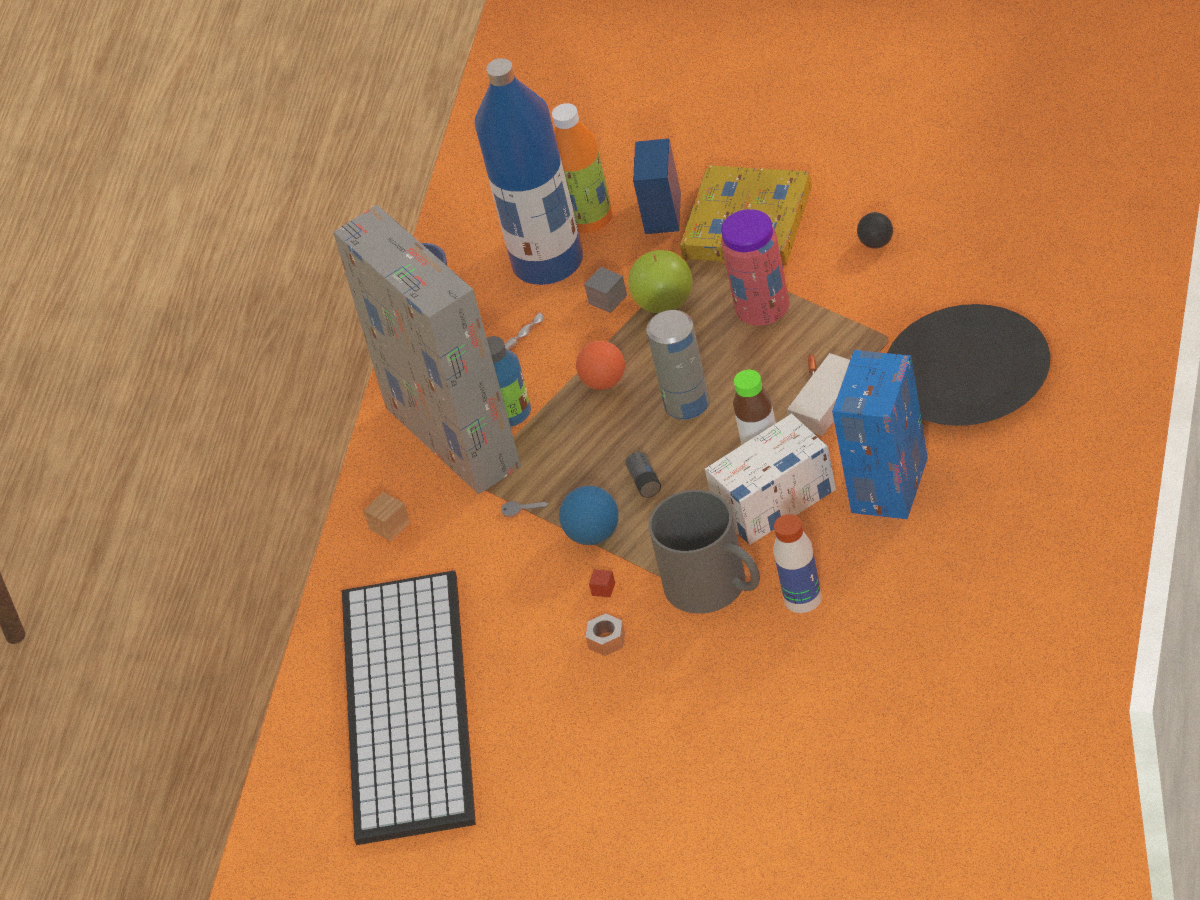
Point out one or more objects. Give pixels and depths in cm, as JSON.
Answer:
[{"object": "bottle", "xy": [527, 179], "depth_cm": 489.5}, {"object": "plate", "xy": [974, 362], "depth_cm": 480.8}]

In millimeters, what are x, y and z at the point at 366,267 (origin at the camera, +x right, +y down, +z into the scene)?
(-260, -203, 4681)

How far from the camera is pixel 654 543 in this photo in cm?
457.6

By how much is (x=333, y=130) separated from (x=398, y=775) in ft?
6.668

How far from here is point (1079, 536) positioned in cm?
460.9

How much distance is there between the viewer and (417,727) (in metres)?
4.561

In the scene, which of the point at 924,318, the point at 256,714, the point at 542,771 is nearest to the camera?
the point at 542,771

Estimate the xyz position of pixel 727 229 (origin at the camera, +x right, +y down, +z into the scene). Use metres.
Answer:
(0.146, -0.253, 4.830)

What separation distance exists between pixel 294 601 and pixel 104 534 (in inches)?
12.77

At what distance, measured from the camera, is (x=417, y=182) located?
6254 millimetres

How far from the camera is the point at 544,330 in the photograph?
4.967m

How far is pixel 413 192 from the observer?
624.1 centimetres

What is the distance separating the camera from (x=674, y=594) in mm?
4618

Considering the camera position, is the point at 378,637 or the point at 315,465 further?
the point at 315,465

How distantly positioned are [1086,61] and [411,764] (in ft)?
4.208

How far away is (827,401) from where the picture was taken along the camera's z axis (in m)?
4.772

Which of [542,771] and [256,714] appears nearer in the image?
[542,771]

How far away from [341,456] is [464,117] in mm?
799
